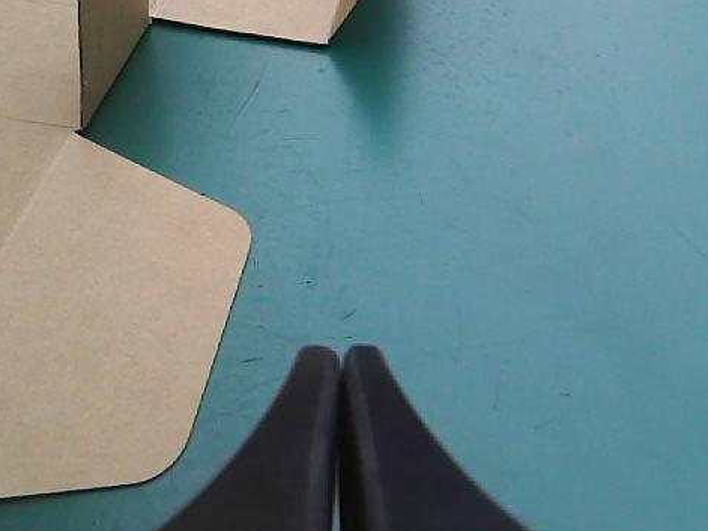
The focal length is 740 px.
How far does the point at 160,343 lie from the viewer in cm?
29.0

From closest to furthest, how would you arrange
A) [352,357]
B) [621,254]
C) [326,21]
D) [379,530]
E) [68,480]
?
[379,530], [352,357], [68,480], [621,254], [326,21]

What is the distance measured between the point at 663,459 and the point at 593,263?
0.087 meters

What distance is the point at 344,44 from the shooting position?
41.1 cm

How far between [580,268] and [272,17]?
225 millimetres

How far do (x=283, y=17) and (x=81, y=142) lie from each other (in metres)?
0.143

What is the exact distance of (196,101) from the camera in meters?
0.375

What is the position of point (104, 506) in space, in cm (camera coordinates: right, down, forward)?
(-8.3, 8.0, 25.4)

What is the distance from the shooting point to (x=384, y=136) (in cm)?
36.9

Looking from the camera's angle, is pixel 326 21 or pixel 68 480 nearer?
pixel 68 480

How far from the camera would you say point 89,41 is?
328 mm

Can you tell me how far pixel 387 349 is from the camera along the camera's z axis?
297 millimetres

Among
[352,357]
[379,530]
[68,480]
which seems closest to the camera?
[379,530]

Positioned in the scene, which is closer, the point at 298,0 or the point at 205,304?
the point at 205,304

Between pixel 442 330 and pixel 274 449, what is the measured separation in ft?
0.726

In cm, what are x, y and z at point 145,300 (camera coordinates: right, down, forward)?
(-8.5, 1.4, 30.1)

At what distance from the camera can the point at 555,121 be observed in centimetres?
38.4

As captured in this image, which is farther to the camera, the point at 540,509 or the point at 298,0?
the point at 298,0

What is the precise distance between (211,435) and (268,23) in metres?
0.248

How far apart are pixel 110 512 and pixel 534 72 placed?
30.2 cm

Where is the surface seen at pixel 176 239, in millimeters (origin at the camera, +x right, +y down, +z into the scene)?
(-77, -11, 321)

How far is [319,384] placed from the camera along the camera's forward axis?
10.4 cm

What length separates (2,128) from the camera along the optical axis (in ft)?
1.156
